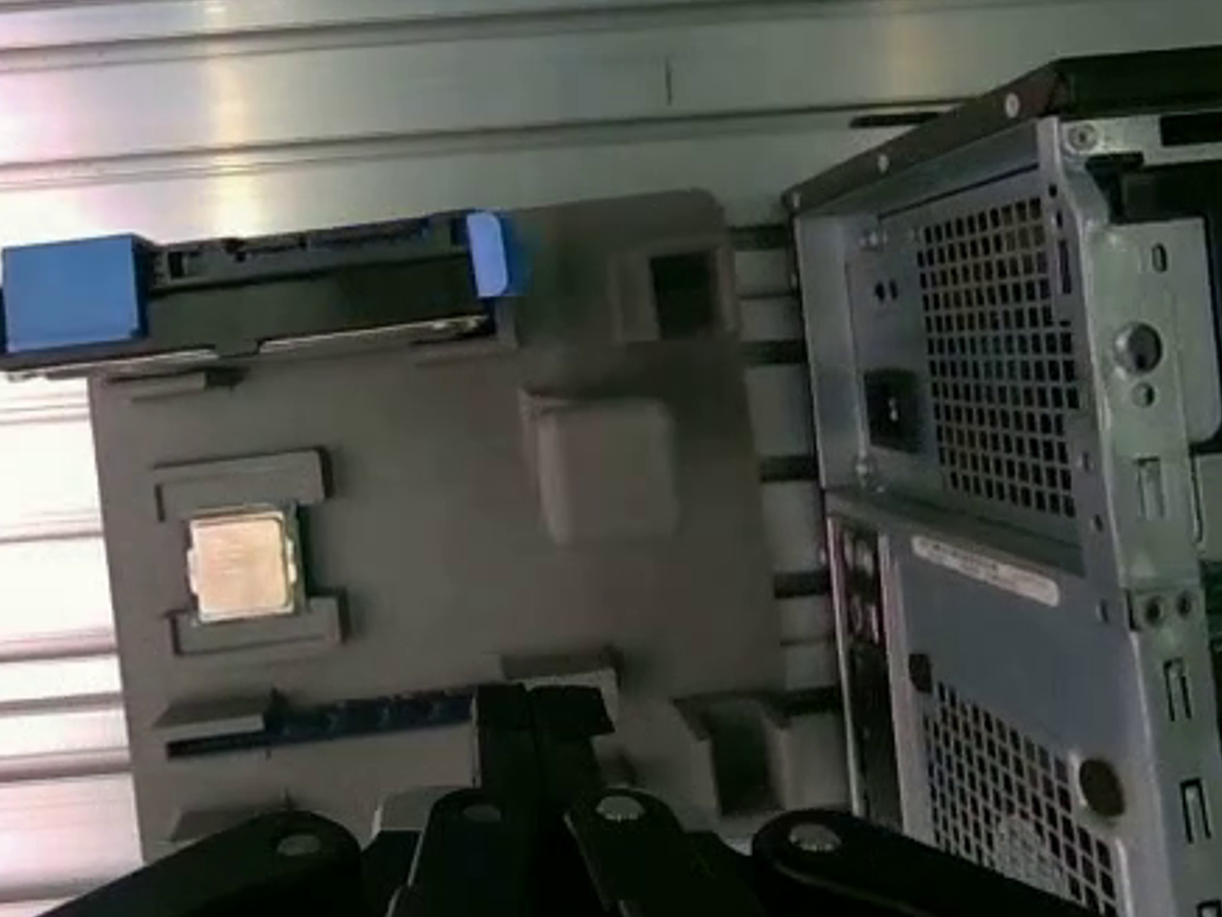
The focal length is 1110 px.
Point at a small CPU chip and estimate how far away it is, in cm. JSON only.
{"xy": [239, 549], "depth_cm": 35.4}
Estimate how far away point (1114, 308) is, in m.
0.21
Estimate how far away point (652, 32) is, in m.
0.39
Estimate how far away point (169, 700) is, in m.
0.36
